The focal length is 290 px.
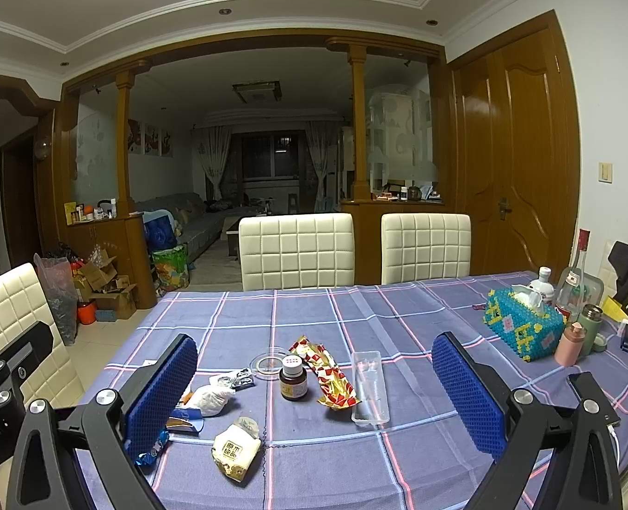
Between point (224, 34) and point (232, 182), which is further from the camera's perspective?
point (232, 182)

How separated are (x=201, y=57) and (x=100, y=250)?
2256 millimetres

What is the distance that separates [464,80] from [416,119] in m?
0.726

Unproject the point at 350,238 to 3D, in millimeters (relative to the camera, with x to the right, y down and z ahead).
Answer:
(129, -58, 997)

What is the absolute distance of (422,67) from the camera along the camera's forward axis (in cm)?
227.6

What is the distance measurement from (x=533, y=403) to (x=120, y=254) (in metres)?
2.769

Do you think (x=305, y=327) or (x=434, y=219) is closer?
(x=305, y=327)

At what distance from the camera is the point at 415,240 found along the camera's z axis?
3.307 feet

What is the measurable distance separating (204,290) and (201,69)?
2644 mm

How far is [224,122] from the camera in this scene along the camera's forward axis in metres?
5.075

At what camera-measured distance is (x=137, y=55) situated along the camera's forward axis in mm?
1679

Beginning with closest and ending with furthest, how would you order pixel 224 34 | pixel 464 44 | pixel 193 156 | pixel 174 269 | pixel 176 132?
pixel 464 44
pixel 224 34
pixel 174 269
pixel 176 132
pixel 193 156

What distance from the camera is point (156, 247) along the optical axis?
2712mm

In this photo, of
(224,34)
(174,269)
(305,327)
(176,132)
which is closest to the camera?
(305,327)

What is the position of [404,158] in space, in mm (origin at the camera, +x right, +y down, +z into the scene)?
(858, -919, 2512)

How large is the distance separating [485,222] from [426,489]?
198.3 centimetres

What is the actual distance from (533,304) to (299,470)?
560 millimetres

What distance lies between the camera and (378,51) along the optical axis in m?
2.027

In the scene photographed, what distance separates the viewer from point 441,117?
7.053ft

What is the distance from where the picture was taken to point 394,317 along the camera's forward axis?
68.2 centimetres

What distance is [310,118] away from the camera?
202.01 inches

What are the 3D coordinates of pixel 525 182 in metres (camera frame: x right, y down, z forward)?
(1.269, -0.444, 1.330)
